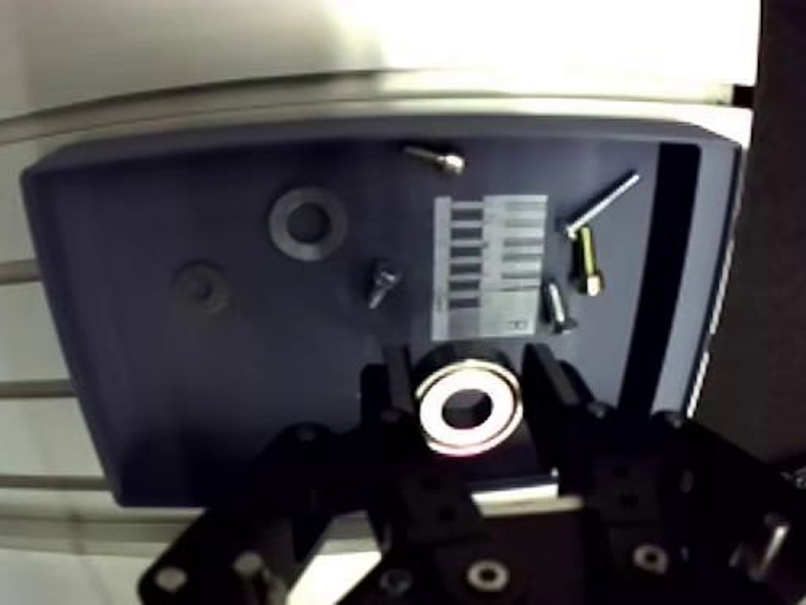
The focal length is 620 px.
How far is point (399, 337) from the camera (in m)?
0.203
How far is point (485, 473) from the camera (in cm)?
21.8
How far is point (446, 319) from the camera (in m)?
0.201
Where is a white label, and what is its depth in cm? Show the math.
Position in the image: (491, 227)
Endpoints: (434, 266), (541, 269)
Size in the image = sqrt((541 - 434)^2 + (269 - 266)^2) = 107 px
True size: about 3.5 cm
Distance = focal length * true size / size in the image = 620 * 3.5 / 107 = 20.3 cm
